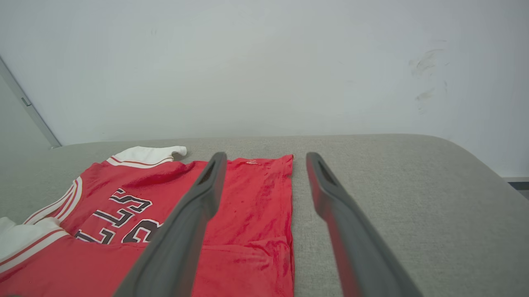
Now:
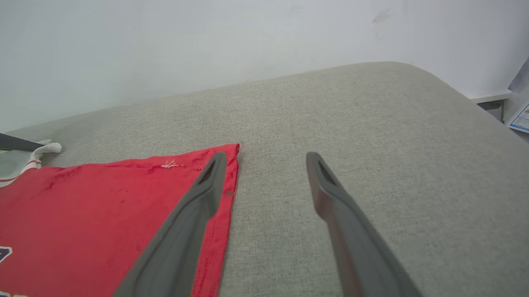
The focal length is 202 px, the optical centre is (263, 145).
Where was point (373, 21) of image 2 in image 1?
[416, 99]
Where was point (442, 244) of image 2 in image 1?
[473, 286]
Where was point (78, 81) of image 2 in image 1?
[164, 111]
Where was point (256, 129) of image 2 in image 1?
hidden
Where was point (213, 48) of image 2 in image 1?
[277, 103]
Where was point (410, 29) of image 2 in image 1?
[450, 108]
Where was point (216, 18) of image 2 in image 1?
[285, 82]
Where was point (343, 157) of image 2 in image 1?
[394, 210]
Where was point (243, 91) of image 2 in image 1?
[305, 143]
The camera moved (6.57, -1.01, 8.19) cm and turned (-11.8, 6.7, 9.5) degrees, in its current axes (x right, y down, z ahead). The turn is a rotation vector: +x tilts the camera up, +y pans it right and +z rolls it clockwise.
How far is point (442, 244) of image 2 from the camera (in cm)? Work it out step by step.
Same point in image 1: (473, 286)
Lens distortion: too large to triangulate
Depth by eye: about 14.1 cm
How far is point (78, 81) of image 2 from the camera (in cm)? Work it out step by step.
Same point in image 1: (164, 111)
Lens distortion: too large to triangulate
Depth by eye: about 54.2 cm
